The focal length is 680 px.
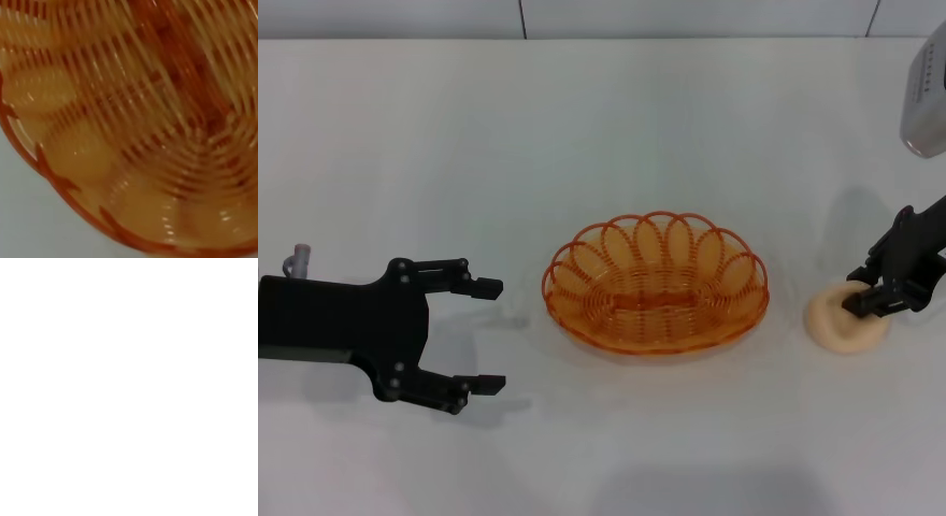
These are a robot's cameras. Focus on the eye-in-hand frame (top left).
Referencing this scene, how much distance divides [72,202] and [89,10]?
0.093m

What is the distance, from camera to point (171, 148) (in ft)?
0.803

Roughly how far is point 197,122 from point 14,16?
0.078 meters

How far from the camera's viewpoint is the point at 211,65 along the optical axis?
0.253 m

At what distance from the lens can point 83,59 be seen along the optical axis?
26.4cm

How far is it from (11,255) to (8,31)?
8.3 centimetres

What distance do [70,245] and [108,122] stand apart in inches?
1.94

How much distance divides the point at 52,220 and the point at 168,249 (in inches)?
2.87

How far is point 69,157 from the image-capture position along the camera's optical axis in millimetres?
234

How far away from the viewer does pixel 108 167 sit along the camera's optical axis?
0.240 metres

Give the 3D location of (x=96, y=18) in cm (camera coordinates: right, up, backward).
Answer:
(-1.3, 4.3, -26.9)

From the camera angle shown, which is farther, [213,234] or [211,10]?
[211,10]

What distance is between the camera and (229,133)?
24.4cm

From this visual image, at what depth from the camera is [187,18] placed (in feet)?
0.866

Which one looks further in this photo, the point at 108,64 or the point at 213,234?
the point at 108,64

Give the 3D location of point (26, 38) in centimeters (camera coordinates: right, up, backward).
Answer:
(-3.7, 3.3, -25.6)

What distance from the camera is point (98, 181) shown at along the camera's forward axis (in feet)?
0.764

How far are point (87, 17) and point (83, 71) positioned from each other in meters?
0.024

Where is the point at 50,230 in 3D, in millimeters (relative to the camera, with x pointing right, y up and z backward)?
(-30, -39, -264)

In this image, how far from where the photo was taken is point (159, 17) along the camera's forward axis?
0.866 feet
